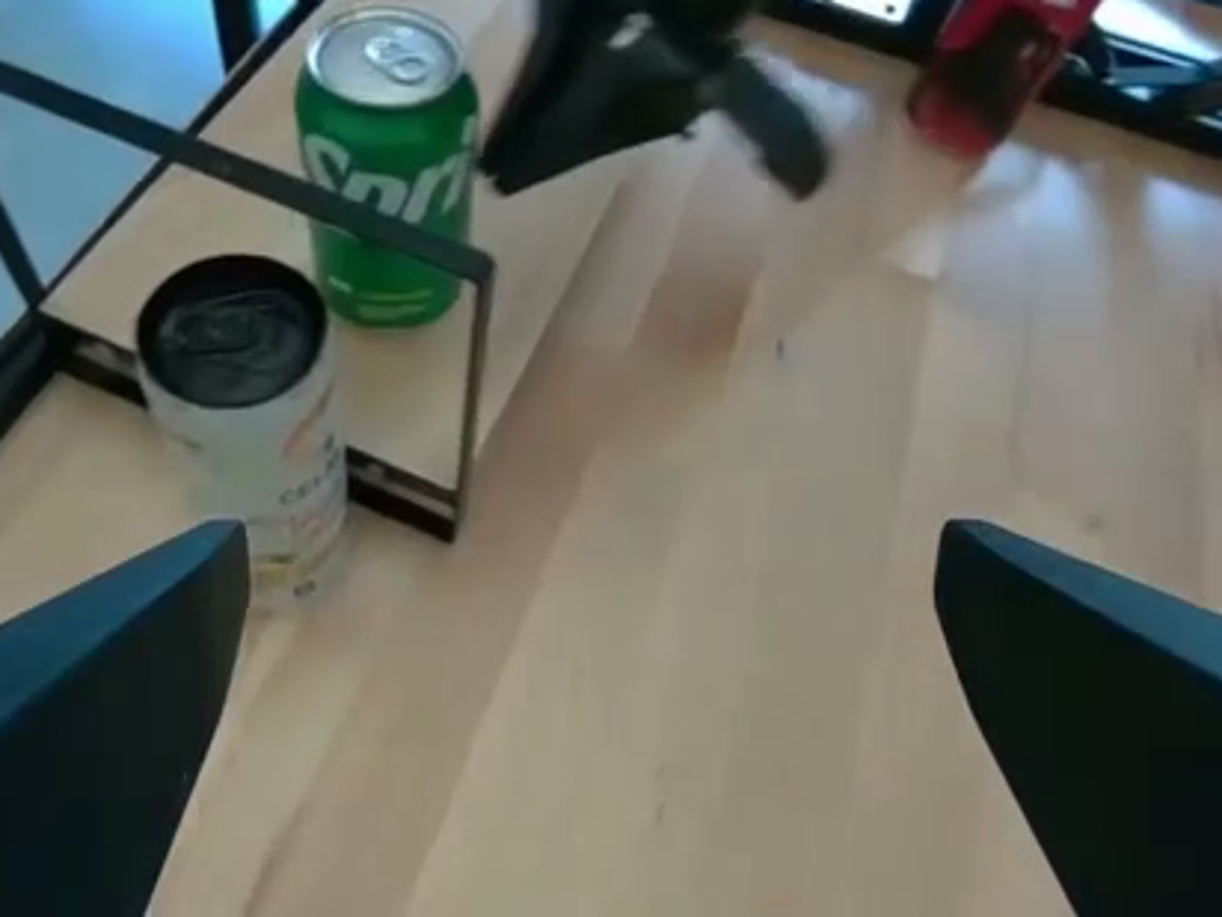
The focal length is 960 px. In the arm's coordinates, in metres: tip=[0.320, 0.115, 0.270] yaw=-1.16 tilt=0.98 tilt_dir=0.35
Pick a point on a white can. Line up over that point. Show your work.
White can: pixel (250, 413)
Where the gripper would land: (447, 914)
Error right in the image ≈ -0.066 m
Error up in the image ≈ 0.102 m
Image right, in the arm's axes = (cos(yaw), sin(yaw)) = (cos(-1.16), sin(-1.16)) = (0.399, -0.917)
Image up, in the arm's axes = (-sin(yaw), cos(yaw)) = (0.917, 0.399)
Move = error right × image right + error up × image up = -0.066 × (0.399, -0.917) + 0.102 × (0.917, 0.399) = (0.067, 0.101) m
Goal = tip + move = (0.320, 0.115) + (0.067, 0.101) = (0.387, 0.216) m
Length of the move = √(0.067² + 0.101²) = 0.121 m
Lined up before the move (within 0.02 m)? 0.121 ≥ 0.02, so no
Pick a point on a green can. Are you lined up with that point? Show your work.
Green can: pixel (390, 179)
Where the gripper would land: (447, 914)
Error right in the image ≈ -0.034 m
Error up in the image ≈ 0.201 m
Image right, in the arm's axes = (cos(yaw), sin(yaw)) = (cos(-1.16), sin(-1.16)) = (0.399, -0.917)
Image up, in the arm's axes = (-sin(yaw), cos(yaw)) = (0.917, 0.399)
Move = error right × image right + error up × image up = -0.034 × (0.399, -0.917) + 0.201 × (0.917, 0.399) = (0.171, 0.111) m
Goal = tip + move = (0.320, 0.115) + (0.171, 0.111) = (0.491, 0.226) m
Length of the move = √(0.171² + 0.111²) = 0.204 m
Lined up (within 0.02 m)? 0.204 ≥ 0.02, so no
